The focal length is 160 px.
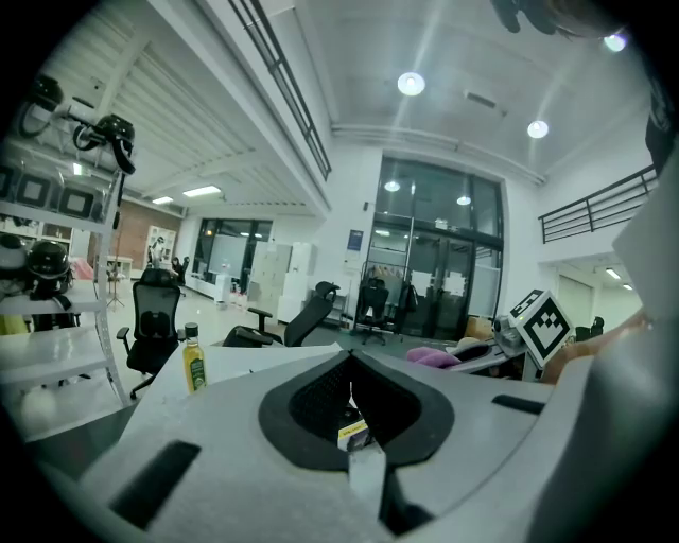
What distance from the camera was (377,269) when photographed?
3.40 meters

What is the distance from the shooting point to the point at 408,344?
290.0cm

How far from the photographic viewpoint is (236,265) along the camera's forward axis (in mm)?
4077

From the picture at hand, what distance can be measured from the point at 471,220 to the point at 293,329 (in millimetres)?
4553

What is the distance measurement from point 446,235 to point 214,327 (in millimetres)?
5257

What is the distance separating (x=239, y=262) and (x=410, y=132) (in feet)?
18.24

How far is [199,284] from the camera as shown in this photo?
4.00 metres

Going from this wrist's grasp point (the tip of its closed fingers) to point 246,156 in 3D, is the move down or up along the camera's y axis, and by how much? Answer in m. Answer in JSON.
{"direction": "up", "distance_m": 1.708}

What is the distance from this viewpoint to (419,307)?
3412 mm

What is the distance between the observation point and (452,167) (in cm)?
337.7

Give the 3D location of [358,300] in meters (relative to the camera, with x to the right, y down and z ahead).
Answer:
(0.251, 0.602, 3.330)

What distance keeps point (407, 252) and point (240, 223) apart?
469.3 cm

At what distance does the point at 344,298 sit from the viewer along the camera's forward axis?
10.675 ft

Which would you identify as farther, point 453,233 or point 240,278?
point 240,278

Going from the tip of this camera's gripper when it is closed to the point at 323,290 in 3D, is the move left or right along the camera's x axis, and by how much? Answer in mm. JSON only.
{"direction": "left", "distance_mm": 214}

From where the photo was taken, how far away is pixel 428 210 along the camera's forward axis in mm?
3521

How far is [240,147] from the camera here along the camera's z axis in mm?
1690

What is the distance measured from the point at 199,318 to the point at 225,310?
808 mm

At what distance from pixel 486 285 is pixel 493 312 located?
2.364 ft

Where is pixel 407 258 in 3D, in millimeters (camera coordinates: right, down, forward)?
(1392, -313, 3486)

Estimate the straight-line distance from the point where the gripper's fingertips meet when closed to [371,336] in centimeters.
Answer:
323.0

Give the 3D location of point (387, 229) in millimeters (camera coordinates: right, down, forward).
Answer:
(960, -982, 3580)

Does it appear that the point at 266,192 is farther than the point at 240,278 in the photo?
No

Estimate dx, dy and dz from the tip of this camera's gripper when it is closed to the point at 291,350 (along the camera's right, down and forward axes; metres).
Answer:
(-0.252, 0.297, 0.544)

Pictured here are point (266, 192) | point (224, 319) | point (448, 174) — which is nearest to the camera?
point (224, 319)

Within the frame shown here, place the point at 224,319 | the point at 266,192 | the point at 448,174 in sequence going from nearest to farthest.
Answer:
the point at 224,319, the point at 266,192, the point at 448,174
